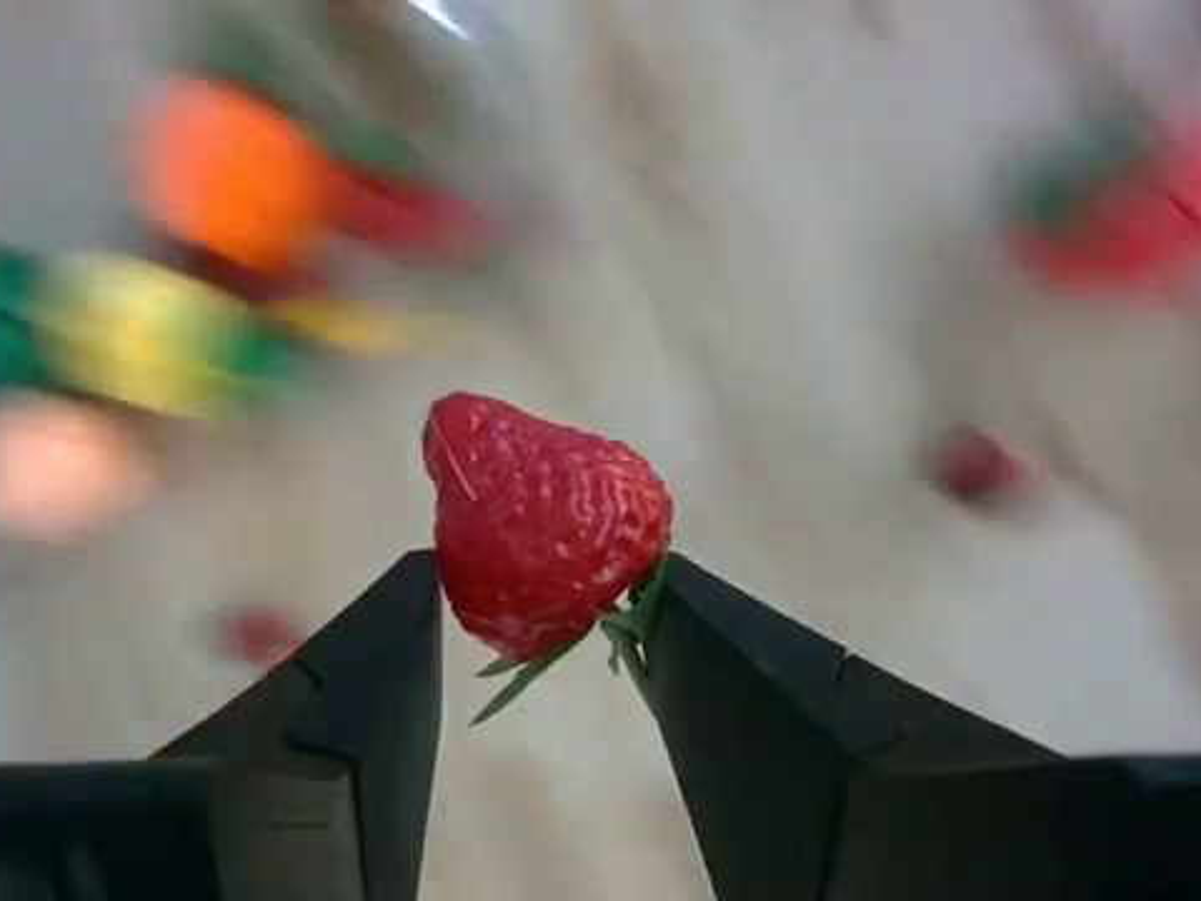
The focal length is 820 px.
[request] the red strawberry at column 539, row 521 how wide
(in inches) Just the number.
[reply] 1.1
